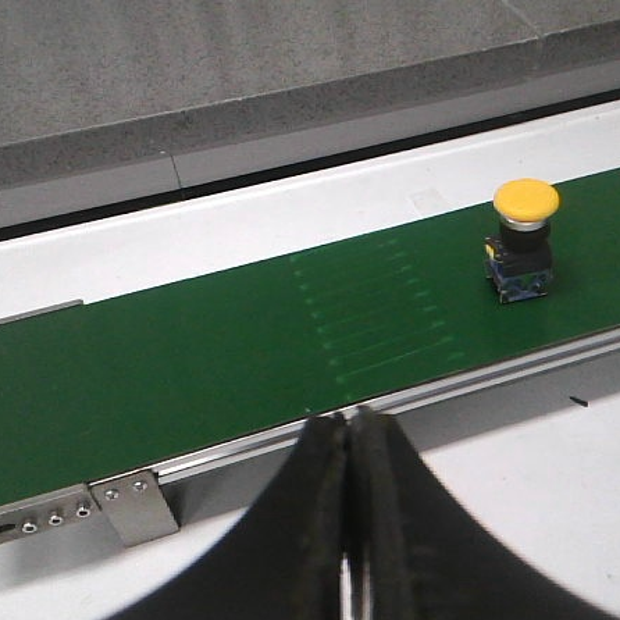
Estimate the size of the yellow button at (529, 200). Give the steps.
Physical span ≈ 3.8 cm
Opposite edges: (494, 200), (559, 200)
Span in pixels = 559 − 494 = 65 px
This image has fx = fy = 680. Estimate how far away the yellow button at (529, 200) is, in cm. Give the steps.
Depth = focal length × physical span / span in pixels = 680 × 3.8 / 65 = 39.8 cm
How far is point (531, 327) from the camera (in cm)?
42.9
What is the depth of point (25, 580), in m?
0.413
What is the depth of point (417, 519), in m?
0.082
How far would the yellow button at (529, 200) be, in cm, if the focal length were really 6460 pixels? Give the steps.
Depth = focal length × physical span / span in pixels = 6460 × 3.8 / 65 = 377.7 cm
